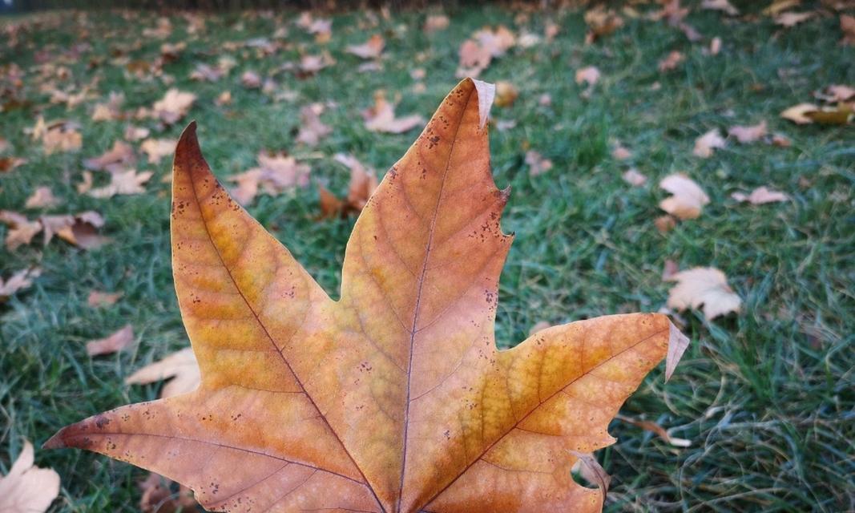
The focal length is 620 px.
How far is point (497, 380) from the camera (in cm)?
40.2
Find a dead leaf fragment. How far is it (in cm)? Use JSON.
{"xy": [703, 292], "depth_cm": 78.5}
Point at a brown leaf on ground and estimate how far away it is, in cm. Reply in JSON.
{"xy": [270, 177], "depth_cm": 121.9}
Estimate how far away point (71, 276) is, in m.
1.011
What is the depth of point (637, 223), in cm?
100.1
